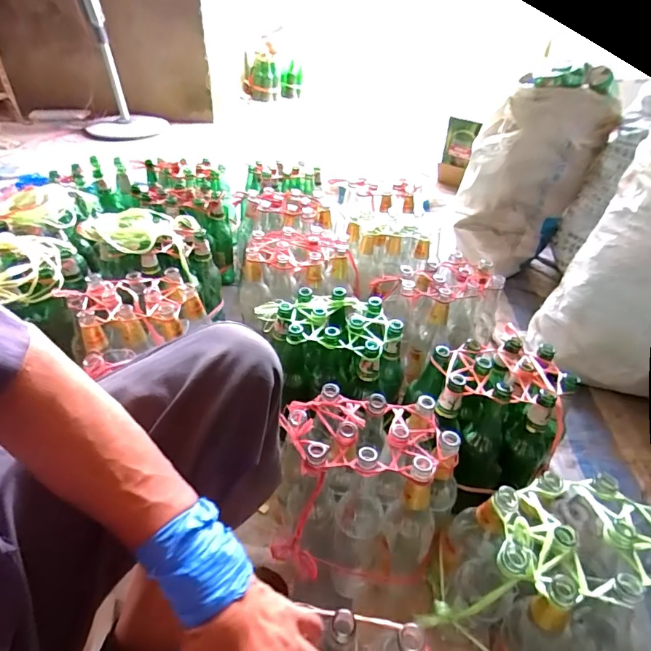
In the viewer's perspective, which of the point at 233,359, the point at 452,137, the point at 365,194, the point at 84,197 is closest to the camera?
the point at 233,359

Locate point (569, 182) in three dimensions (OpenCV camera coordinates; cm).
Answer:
(66.2, -38.8, 119.2)

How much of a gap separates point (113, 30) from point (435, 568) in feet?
8.020

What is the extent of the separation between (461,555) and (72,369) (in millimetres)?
555

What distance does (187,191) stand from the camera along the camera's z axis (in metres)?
1.153

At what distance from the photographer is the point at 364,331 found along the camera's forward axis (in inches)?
29.79

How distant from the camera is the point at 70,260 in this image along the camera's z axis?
2.910 ft

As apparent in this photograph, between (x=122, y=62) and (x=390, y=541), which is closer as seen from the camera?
(x=390, y=541)

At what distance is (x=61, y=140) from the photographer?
2112 mm

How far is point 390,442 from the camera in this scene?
1.954 feet

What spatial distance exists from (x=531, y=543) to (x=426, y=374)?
312mm

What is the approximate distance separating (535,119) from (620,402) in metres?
0.742

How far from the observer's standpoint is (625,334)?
0.889 m

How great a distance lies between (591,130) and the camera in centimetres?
114.0

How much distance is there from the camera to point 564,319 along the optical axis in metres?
0.981

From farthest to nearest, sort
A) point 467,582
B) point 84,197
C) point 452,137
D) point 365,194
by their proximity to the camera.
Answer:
point 452,137
point 365,194
point 84,197
point 467,582

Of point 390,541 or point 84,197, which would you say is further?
point 84,197

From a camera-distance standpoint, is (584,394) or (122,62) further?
(122,62)

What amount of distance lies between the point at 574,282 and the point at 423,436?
0.584 metres

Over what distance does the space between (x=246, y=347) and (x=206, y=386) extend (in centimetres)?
5.5

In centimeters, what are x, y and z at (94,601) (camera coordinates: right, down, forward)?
(-22.6, 27.0, 43.0)

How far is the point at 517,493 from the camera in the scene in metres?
0.551

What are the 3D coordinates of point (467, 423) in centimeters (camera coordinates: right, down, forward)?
(24.0, 16.6, 74.5)
